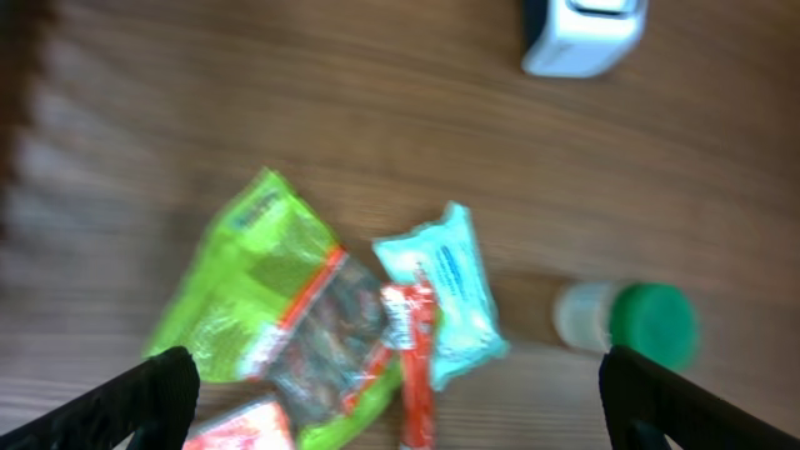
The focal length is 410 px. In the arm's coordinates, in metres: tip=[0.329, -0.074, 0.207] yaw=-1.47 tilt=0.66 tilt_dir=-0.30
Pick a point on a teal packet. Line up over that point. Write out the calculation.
Teal packet: pixel (438, 248)
Spot straight below the gripper: (320, 314)
Error right in the picture: about 0.087 m
Error up in the picture: about 0.047 m
Picture right, in the arm's axes = (cos(yaw), sin(yaw)) = (cos(-1.47), sin(-1.47)) = (0.101, -0.995)
Picture up, in the arm's axes = (-sin(yaw), cos(yaw)) = (0.995, 0.101)
Move = error right * picture right + error up * picture up = 0.087 * (0.101, -0.995) + 0.047 * (0.995, 0.101) = (0.056, -0.082) m
Target = tip + move = (0.329, -0.074) + (0.056, -0.082) = (0.385, -0.156) m
Distance to move = sqrt(0.056^2 + (-0.082)^2) = 0.099 m
Lined up to begin with (within 0.02 m)? 0.099 >= 0.02, so no
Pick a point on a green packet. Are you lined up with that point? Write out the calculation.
Green packet: pixel (276, 314)
Spot straight below the gripper: (320, 314)
Error right in the picture: about -0.028 m
Error up in the picture: about 0.001 m
Picture right, in the arm's axes = (cos(yaw), sin(yaw)) = (cos(-1.47), sin(-1.47)) = (0.101, -0.995)
Picture up, in the arm's axes = (-sin(yaw), cos(yaw)) = (0.995, 0.101)
Move = error right * picture right + error up * picture up = -0.028 * (0.101, -0.995) + 0.001 * (0.995, 0.101) = (-0.002, 0.028) m
Target = tip + move = (0.329, -0.074) + (-0.002, 0.028) = (0.327, -0.046) m
Distance to move = sqrt((-0.002)^2 + 0.028^2) = 0.028 m
Lined up (within 0.02 m)? 0.028 >= 0.02, so no
